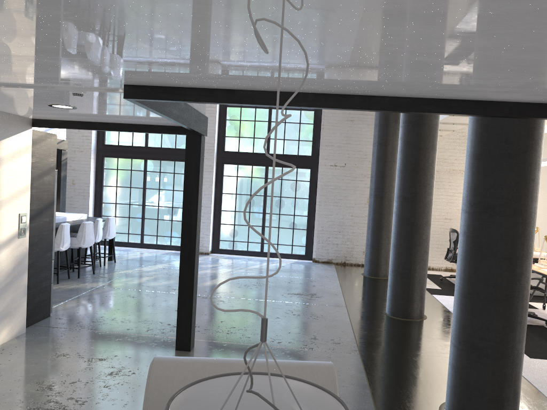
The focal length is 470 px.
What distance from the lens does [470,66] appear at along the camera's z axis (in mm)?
2004

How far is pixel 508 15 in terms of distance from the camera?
1.42 metres

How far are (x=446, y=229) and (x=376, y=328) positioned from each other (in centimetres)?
561

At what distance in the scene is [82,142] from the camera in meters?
11.5

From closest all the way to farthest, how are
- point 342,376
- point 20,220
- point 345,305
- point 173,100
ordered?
1. point 173,100
2. point 342,376
3. point 20,220
4. point 345,305

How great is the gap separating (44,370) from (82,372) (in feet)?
1.10

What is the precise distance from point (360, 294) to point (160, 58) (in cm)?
649

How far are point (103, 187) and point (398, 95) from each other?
1040cm

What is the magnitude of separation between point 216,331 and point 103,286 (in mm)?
2738

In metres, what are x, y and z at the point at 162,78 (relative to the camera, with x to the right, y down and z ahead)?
(-0.61, -0.74, 2.60)

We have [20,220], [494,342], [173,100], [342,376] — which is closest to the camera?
[173,100]

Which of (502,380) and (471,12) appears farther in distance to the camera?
(502,380)

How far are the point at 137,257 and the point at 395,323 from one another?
619 cm

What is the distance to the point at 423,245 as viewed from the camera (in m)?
6.53

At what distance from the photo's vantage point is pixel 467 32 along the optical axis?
1.59 m

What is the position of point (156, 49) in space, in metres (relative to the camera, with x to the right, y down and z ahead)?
(-0.50, -0.70, 2.03)

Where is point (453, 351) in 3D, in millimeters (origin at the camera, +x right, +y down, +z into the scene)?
(1405, 1085, 3702)

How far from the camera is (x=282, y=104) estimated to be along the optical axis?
9.06 ft

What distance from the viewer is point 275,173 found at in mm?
11453

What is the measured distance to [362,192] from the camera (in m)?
11.0

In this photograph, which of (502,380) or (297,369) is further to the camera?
(502,380)

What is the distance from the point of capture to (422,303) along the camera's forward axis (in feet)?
21.7

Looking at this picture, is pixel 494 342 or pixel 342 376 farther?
pixel 342 376
